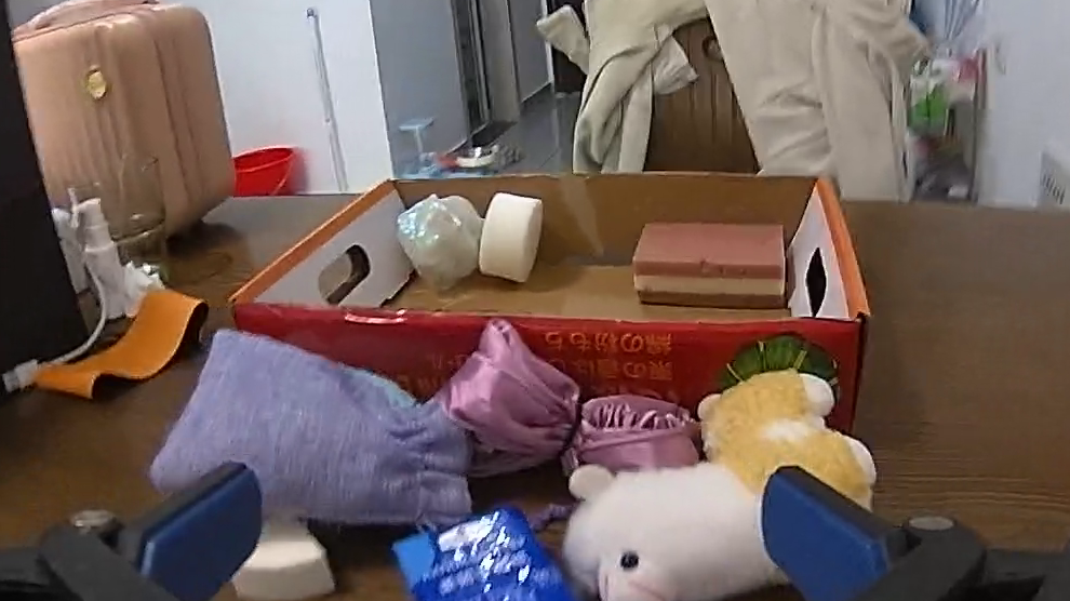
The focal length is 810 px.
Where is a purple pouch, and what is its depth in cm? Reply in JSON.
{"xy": [334, 442], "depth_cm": 32.0}
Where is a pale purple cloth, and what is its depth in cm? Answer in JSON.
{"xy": [520, 409], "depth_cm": 34.2}
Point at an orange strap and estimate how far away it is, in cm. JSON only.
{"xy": [165, 321], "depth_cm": 53.1}
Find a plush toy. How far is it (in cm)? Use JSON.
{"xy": [652, 541], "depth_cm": 27.0}
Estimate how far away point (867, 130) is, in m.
1.058
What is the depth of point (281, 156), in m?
3.081
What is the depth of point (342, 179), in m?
3.140
